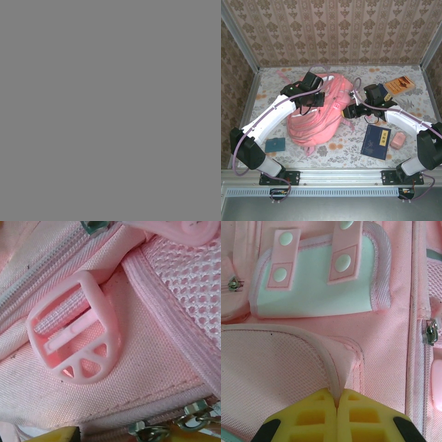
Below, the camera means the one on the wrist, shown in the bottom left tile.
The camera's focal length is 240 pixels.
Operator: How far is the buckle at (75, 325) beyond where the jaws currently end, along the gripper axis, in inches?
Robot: 0.3 inches.
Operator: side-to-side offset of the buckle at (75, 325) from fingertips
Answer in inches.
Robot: Left 0.6 inches.
